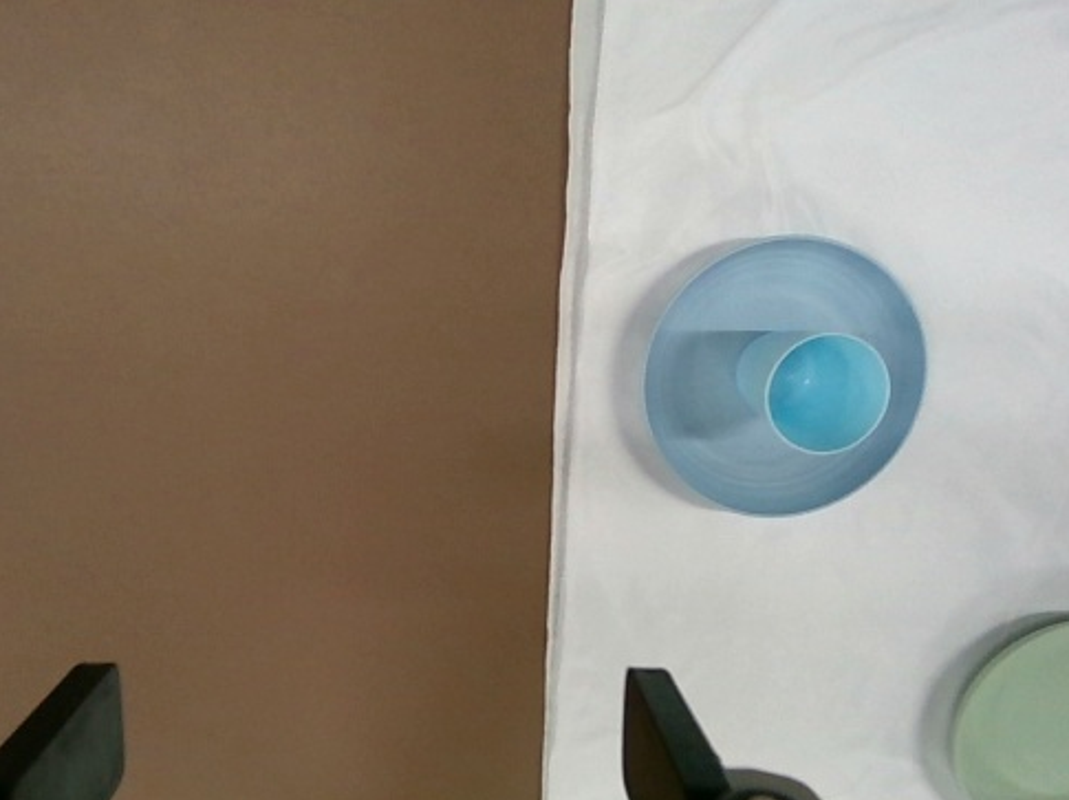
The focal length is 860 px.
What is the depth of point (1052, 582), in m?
0.641
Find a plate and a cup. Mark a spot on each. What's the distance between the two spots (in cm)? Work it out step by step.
Plate: at (699, 408), depth ≈ 60.6 cm
Cup: at (825, 391), depth ≈ 56.4 cm
Offset in the image plane ≈ 7.1 cm
Depth offset = 60.6 − 56.4 = 4.2 cm
Straight-line distance = √(offset in the image plane² + depth offset²) = √(7.1² + 4.2²) = 8.2 cm
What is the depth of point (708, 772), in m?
0.115
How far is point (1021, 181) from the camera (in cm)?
58.2
